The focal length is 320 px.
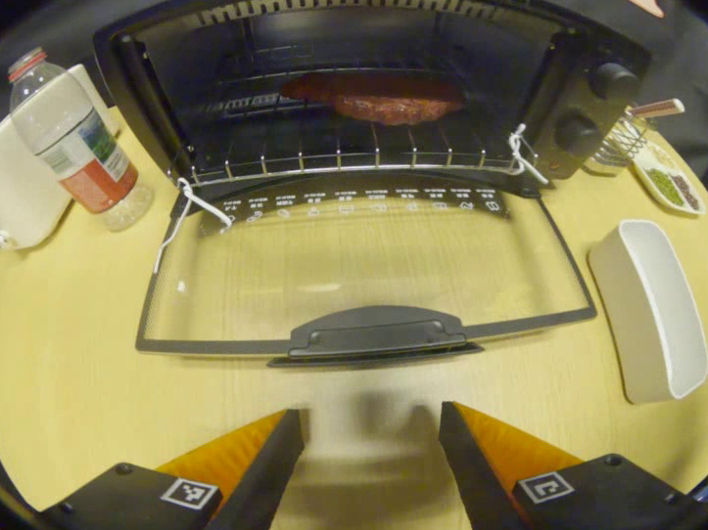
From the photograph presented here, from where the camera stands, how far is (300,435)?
0.451ft

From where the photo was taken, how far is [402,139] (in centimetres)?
19.2

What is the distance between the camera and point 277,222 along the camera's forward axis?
221mm

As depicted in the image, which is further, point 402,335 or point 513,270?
point 513,270

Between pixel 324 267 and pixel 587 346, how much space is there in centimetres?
19.6

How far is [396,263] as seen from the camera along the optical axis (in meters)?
0.20

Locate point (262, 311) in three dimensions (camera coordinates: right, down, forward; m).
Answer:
(-0.057, 0.032, 0.186)

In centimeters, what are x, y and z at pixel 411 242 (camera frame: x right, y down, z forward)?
(3.9, -1.7, 20.9)

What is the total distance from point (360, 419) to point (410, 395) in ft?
0.11

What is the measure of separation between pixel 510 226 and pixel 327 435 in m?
0.20

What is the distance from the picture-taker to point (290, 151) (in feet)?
0.64

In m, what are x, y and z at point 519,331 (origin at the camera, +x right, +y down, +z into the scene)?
(0.087, 0.039, 0.145)

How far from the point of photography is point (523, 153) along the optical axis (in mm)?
183

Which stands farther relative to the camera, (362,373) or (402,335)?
(362,373)

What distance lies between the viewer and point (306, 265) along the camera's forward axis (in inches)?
7.98

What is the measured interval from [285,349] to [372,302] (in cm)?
6.7

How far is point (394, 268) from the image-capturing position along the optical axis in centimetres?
20.0

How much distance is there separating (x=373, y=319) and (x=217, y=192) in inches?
5.95

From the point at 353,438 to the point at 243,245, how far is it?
0.16 metres

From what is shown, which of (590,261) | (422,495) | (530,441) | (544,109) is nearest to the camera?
(530,441)

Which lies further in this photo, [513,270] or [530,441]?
[513,270]

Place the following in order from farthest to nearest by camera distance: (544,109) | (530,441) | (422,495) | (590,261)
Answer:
1. (590,261)
2. (544,109)
3. (422,495)
4. (530,441)

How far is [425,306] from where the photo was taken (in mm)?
185
